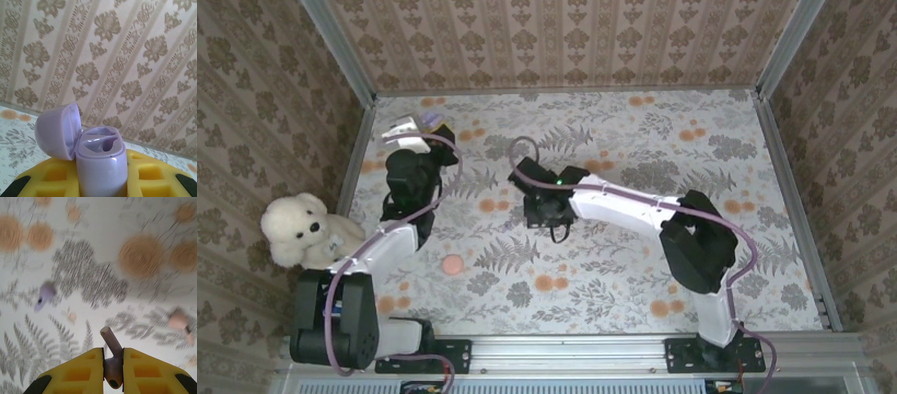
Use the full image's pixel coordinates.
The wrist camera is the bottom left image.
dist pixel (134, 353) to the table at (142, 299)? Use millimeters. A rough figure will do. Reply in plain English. The distance separating pixel (134, 353) and the table at (142, 299) is roughly 79 mm.
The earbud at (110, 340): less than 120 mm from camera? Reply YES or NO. YES
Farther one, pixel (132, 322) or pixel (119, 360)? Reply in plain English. Between pixel (132, 322) and pixel (119, 360), the one lying at greater depth is pixel (132, 322).
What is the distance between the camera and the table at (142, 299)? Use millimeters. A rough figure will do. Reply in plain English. The camera's distance to the table at (142, 299) comes out to 152 mm.
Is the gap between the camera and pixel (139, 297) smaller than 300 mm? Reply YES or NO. YES
